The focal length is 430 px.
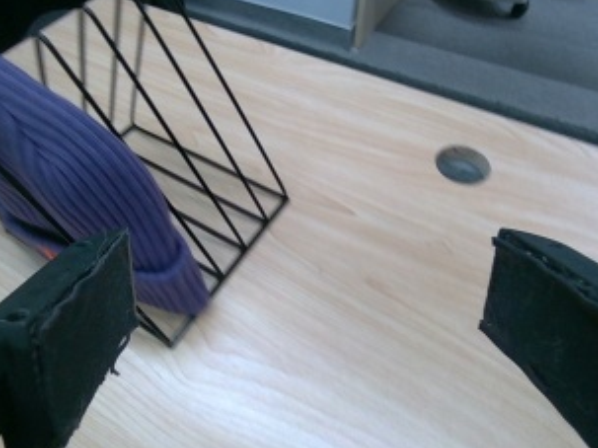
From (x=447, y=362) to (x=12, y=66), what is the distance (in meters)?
0.316

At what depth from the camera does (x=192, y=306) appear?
29.6 centimetres

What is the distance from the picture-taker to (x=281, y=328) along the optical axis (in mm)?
311

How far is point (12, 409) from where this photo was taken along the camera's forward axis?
0.196 feet

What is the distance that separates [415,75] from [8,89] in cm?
138.7

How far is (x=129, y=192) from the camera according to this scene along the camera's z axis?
0.232 m

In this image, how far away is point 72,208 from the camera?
0.229 meters

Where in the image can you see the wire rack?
(182,170)

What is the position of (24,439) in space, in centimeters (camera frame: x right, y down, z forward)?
(-4.1, 3.2, 6.1)

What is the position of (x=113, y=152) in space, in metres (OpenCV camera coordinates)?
(-0.099, -0.038, 0.223)

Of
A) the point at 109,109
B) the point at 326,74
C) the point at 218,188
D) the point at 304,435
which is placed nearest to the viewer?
the point at 304,435

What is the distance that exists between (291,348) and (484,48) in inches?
60.09

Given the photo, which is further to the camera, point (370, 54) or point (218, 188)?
point (370, 54)

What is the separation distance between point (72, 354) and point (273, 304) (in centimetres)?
25.9

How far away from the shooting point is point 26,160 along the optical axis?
0.214 meters

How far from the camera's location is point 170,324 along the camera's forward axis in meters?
0.310

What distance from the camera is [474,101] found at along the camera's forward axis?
4.408 ft

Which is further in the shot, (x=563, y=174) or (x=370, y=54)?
(x=370, y=54)
